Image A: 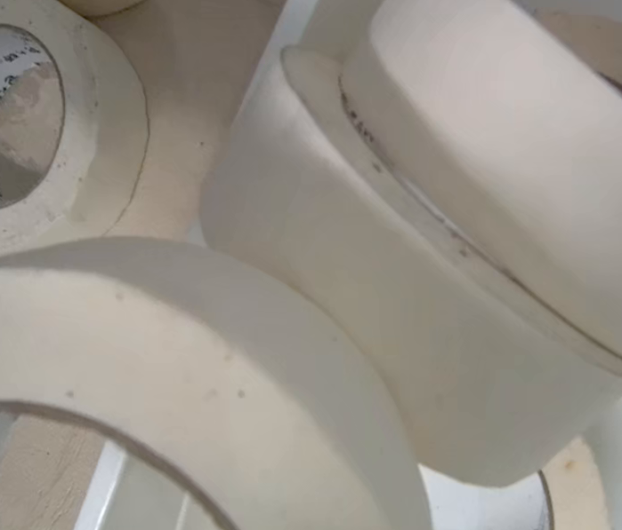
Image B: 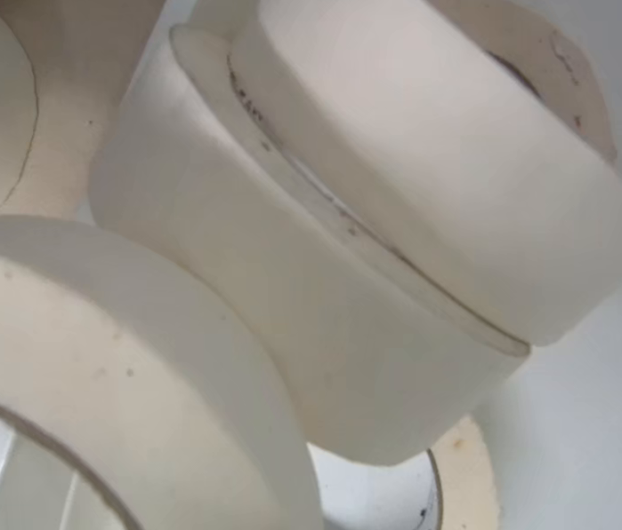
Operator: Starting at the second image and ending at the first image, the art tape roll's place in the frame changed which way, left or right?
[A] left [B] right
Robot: B
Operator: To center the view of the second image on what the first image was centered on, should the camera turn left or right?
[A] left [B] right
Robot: A
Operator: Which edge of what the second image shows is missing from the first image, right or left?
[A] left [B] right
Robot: B
